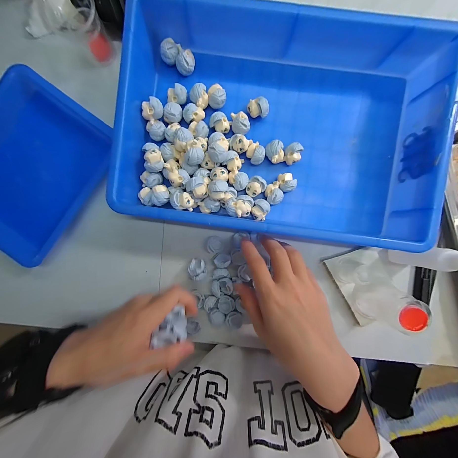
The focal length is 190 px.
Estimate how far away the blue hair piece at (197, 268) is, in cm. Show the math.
Edge pixels: (197, 258), (197, 281)
Actual span ≈ 3.1 cm
Span in pixels = 281 - 258 = 23 px
Depth = focal length * actual span / span in pixels = 190 * 3.1 / 23 = 25.6 cm
